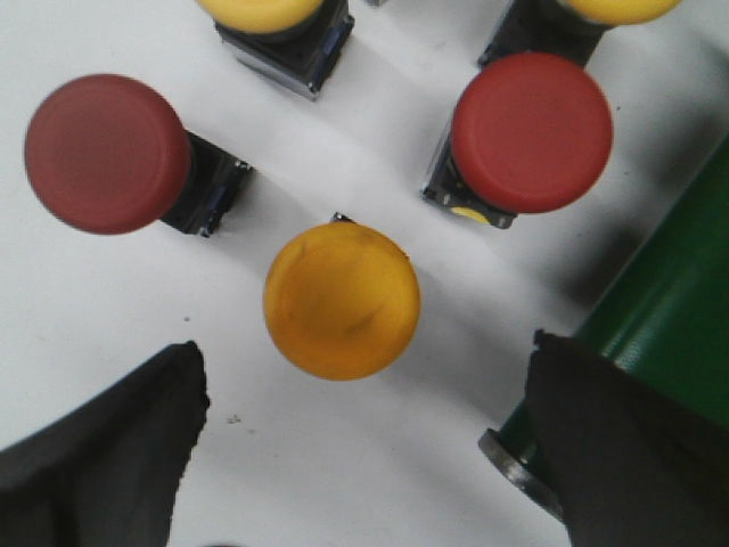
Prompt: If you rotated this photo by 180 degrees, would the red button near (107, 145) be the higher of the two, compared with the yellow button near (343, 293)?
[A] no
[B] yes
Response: A

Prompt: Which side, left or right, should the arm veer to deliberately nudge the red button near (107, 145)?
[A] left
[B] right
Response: A

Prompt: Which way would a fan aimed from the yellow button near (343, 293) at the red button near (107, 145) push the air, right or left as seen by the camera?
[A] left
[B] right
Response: A

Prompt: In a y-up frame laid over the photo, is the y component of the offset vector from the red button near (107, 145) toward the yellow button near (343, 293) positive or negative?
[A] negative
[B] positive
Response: A

